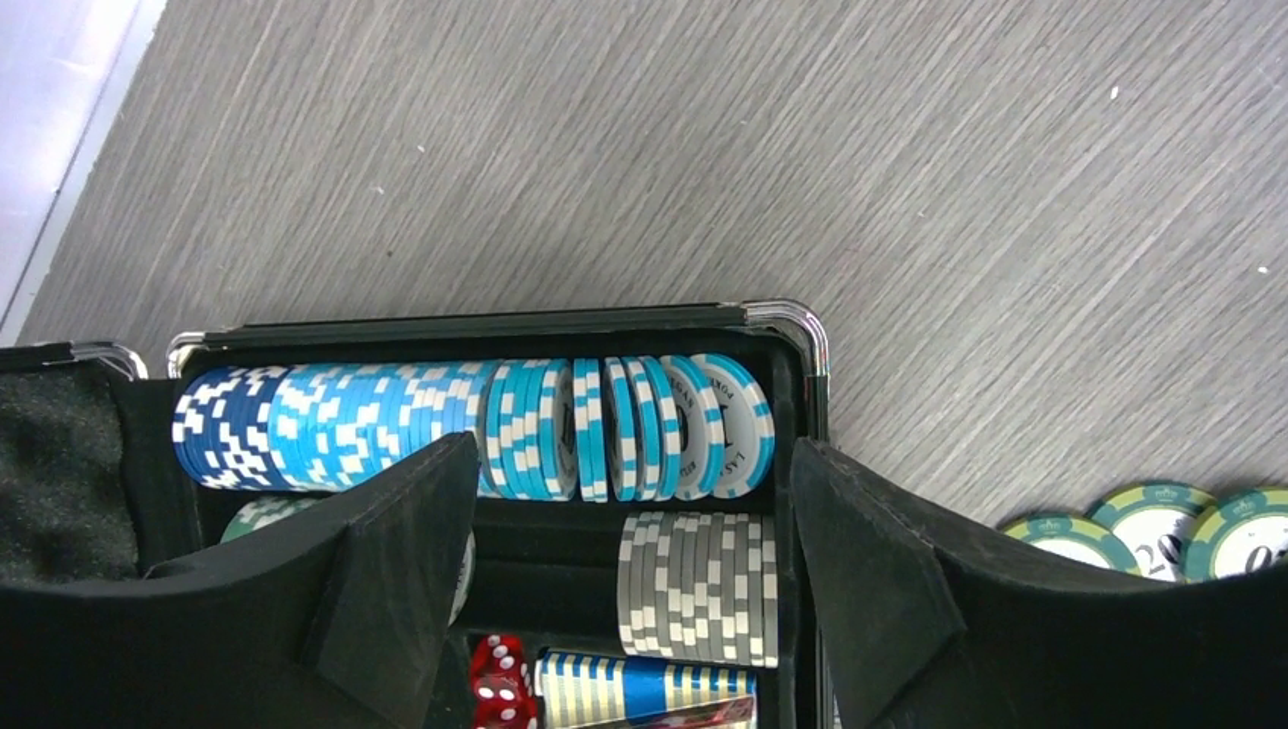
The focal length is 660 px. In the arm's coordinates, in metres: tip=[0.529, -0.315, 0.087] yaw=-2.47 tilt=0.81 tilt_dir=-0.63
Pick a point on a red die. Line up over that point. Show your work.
Red die: at (498, 667)
Going straight down, the gripper lands at: (648, 433)
Offset right in the image ≈ -0.054 m
Offset up in the image ≈ -0.082 m
Image right, in the arm's axes = (cos(yaw), sin(yaw)) = (cos(-2.47), sin(-2.47)) = (-0.783, -0.622)
Image up, in the arm's axes = (-sin(yaw), cos(yaw)) = (0.622, -0.783)
Move = offset right × image right + offset up × image up = -0.054 × (-0.783, -0.622) + (-0.082) × (0.622, -0.783) = (-0.009, 0.098) m
Target = tip + move = (0.529, -0.315) + (-0.009, 0.098) = (0.520, -0.217) m
Distance to move = √((-0.009)² + 0.098²) = 0.098 m
Lined up to begin with (within 0.02 m)? 0.098 ≥ 0.02, so no
